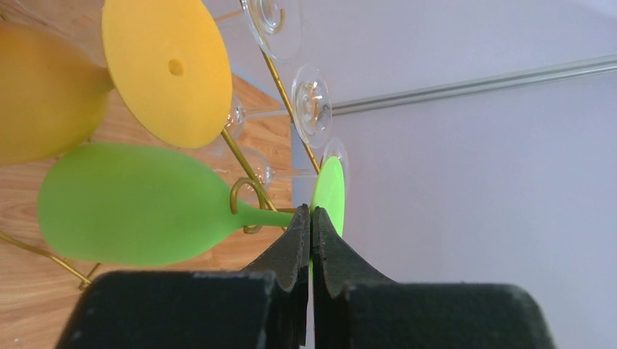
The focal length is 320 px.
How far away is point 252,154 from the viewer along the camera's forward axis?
0.77 metres

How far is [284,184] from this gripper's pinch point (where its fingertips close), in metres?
0.78

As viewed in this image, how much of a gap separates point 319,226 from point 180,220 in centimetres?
9.4

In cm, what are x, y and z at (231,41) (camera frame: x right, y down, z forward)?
(-16.5, -27.2, 62.8)

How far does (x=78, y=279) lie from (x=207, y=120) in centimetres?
38.4

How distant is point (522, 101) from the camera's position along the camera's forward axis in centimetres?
77.3

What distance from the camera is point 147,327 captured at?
31mm

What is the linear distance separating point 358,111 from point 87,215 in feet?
2.77

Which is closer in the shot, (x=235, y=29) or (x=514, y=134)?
(x=235, y=29)

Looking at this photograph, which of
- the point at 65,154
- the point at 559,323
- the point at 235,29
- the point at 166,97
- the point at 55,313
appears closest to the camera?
the point at 166,97

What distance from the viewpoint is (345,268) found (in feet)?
0.26

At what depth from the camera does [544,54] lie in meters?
0.73

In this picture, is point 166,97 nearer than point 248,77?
Yes

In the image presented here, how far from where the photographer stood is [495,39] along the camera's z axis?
26.35 inches

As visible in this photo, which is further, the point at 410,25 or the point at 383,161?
the point at 383,161

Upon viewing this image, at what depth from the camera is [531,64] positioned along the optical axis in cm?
75.9

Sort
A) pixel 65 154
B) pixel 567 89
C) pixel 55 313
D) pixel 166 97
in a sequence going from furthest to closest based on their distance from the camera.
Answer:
pixel 567 89, pixel 55 313, pixel 65 154, pixel 166 97

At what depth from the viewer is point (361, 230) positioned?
0.90 m

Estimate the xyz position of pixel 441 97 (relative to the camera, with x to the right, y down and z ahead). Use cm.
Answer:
(34.7, -21.7, 85.5)

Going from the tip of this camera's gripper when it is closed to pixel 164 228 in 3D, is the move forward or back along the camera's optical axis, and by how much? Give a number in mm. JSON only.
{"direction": "forward", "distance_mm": 20}

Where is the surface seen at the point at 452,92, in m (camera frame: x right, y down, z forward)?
(0.373, -0.228, 0.841)

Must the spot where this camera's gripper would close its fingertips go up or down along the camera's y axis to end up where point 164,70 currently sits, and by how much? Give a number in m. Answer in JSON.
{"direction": "up", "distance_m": 0.064}

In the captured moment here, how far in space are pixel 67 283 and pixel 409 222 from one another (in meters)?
0.73

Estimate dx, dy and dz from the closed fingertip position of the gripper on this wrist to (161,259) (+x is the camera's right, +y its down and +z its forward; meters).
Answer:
(-0.086, 0.030, 0.031)

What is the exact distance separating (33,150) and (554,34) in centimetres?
87.5

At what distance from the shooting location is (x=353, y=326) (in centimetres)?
3.4

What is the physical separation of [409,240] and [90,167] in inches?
30.84
